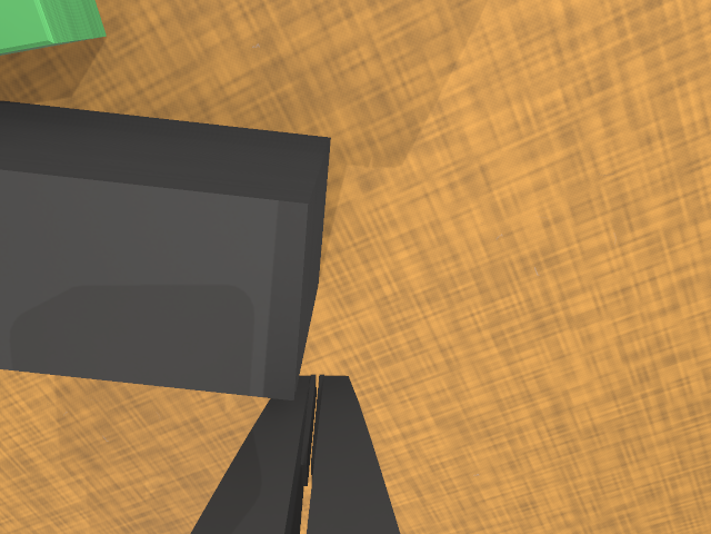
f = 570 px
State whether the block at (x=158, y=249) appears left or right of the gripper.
Left, no doubt.
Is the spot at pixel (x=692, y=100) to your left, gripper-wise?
No
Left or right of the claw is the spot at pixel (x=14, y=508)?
Left, that's it.
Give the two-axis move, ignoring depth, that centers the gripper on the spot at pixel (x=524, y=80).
Adjust 55 mm right and 73 mm up.
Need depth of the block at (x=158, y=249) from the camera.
The depth is 115 mm.
